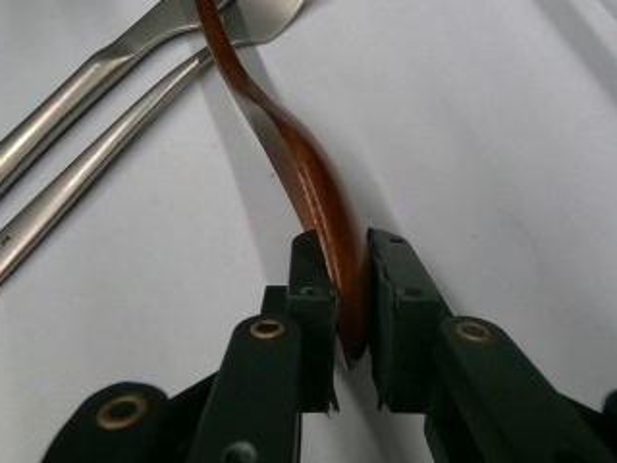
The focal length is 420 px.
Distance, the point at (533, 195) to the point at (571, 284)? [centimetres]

roughly 2.5 cm

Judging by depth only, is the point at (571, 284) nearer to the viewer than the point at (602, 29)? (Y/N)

Y

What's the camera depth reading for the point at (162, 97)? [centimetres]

roughly 13.6 cm

